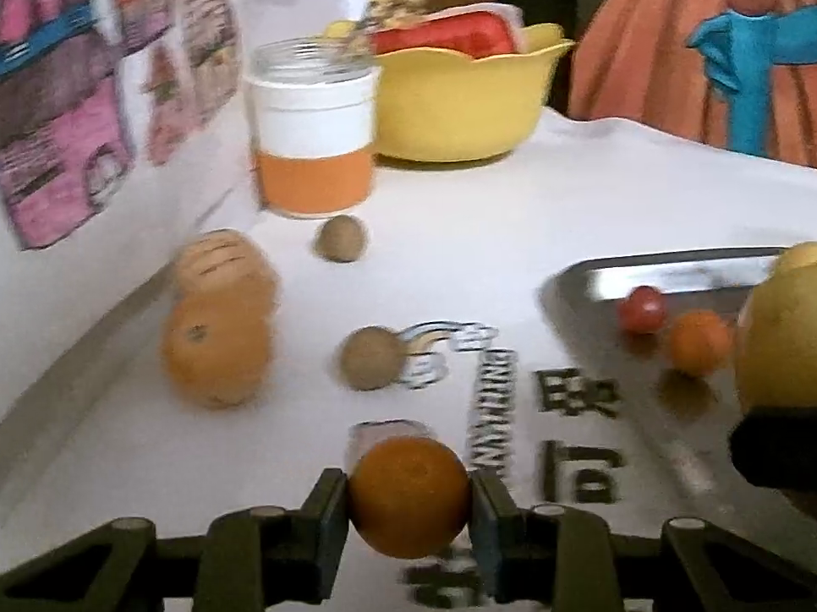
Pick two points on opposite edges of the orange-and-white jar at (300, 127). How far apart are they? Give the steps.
Real span ≈ 7.7 cm
Edges: (255, 133), (374, 119)
Span in the image = √((374 − 255)² + (133 − 119)²) = 120 px
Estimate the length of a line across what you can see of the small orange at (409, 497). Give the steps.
Real span ≈ 3.0 cm
Edges: (409, 436), (409, 559)
Span in the image = 559 − 436 = 123 px
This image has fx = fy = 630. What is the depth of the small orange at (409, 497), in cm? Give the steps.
Distance = focal length × real span ÷ span in the image = 630 × 3.0 ÷ 123 = 15.4 cm
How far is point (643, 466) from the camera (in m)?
0.223
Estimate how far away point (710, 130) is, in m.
0.796
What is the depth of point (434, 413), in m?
0.251
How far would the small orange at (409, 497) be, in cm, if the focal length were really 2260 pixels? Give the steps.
Distance = focal length × real span ÷ span in the image = 2260 × 3.0 ÷ 123 = 55.1 cm
